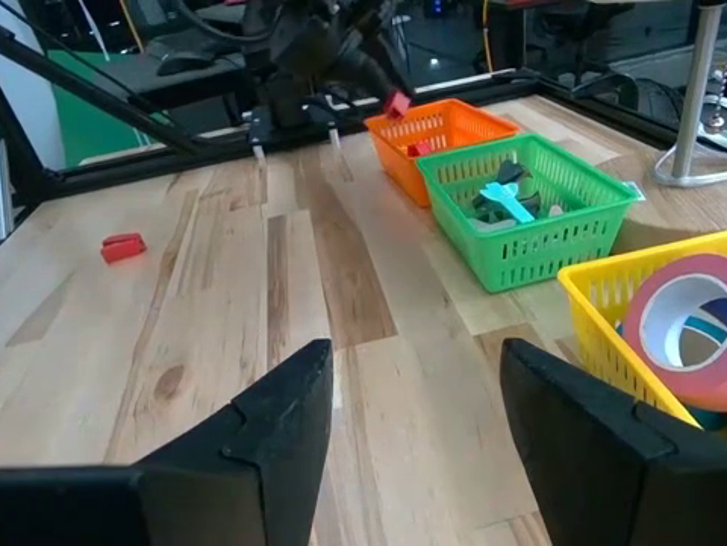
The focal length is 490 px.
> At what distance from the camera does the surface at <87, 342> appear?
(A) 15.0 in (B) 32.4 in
(A)
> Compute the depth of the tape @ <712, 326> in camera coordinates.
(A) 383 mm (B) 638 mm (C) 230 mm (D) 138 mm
(C)
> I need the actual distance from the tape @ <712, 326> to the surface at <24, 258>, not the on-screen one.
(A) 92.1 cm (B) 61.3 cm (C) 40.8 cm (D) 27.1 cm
(B)
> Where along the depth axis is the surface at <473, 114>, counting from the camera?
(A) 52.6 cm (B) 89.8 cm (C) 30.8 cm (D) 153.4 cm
(A)
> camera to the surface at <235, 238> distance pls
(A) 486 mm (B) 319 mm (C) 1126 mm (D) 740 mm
(A)
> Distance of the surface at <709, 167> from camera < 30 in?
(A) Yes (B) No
(A)
